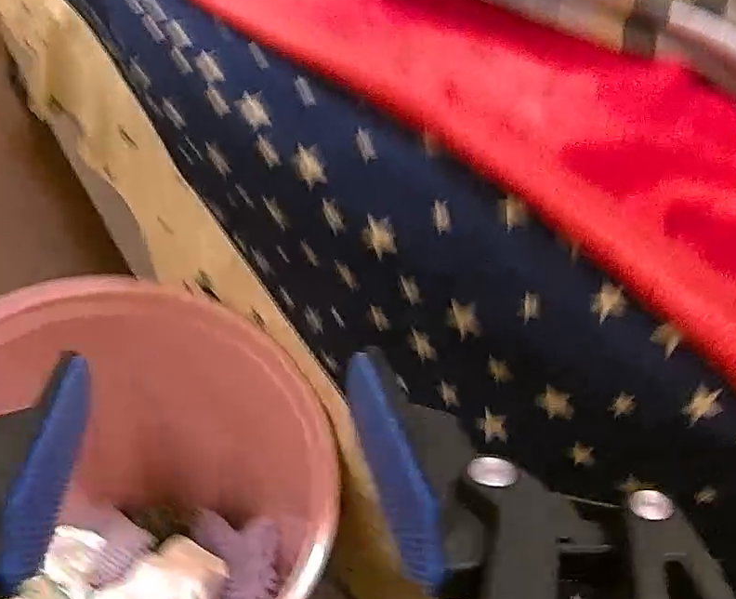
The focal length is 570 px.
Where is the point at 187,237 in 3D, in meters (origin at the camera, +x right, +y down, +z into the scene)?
(-0.111, -0.038, 0.338)

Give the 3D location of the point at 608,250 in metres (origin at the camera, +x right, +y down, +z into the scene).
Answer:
(0.068, -0.011, 0.150)

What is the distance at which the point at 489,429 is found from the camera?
0.196 m

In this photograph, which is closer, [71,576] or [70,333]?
[70,333]

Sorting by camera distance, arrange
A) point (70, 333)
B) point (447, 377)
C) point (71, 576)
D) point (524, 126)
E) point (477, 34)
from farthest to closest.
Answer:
point (71, 576)
point (70, 333)
point (477, 34)
point (447, 377)
point (524, 126)

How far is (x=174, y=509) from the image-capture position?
1.469 ft

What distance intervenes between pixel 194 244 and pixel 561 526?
29.7 centimetres

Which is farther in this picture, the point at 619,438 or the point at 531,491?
the point at 619,438

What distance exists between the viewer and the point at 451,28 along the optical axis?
228 mm

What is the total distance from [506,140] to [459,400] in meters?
0.091

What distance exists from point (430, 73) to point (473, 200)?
0.060m

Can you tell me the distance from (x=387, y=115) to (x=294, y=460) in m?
0.191

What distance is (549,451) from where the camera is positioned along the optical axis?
17.7 centimetres

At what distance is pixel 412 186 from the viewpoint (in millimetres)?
186

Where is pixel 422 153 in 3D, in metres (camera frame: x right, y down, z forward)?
(0.019, -0.048, 0.188)

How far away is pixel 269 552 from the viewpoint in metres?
0.348

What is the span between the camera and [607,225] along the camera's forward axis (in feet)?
0.504

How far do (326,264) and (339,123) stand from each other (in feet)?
0.184

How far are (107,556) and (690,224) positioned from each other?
431mm

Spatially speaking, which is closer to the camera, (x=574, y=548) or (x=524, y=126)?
(x=574, y=548)

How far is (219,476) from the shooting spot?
407 millimetres

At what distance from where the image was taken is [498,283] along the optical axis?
17.0 centimetres

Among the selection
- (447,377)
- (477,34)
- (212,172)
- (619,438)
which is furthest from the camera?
(212,172)
